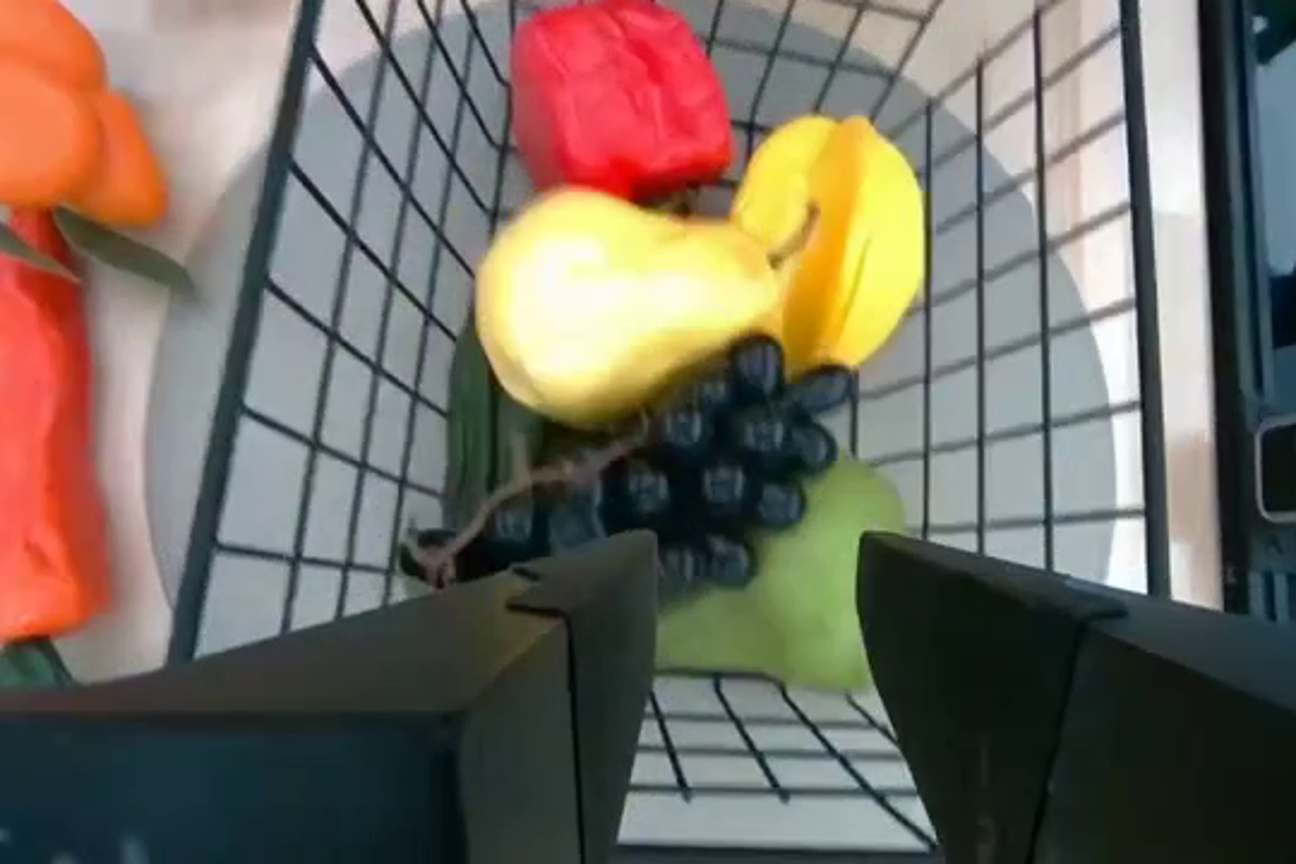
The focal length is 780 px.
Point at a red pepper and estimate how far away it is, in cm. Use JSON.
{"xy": [618, 97], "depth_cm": 24.6}
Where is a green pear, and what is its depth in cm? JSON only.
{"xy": [812, 608], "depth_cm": 22.1}
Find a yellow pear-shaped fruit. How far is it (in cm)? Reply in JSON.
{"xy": [615, 303], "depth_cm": 21.9}
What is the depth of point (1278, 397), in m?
0.36
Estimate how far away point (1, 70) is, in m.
0.21
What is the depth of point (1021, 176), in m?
0.35
